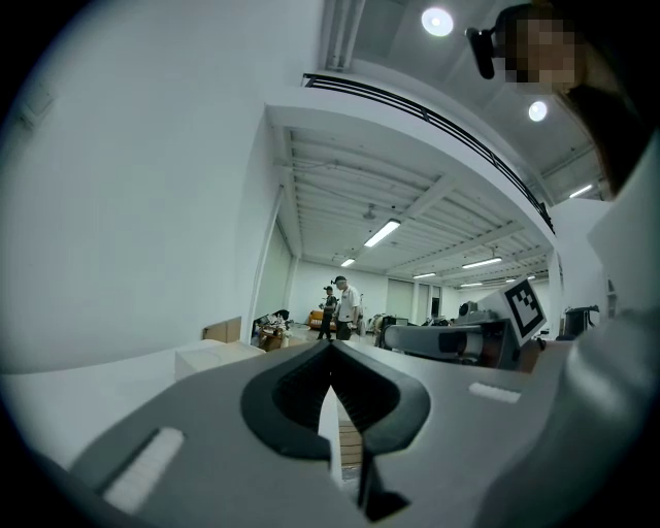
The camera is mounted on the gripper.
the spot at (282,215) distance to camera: 274 cm
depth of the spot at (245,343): 48 cm
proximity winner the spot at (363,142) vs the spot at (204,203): The spot at (204,203)
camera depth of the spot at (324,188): 223 cm
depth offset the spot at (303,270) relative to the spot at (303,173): 247 cm
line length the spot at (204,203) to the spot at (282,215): 217 cm
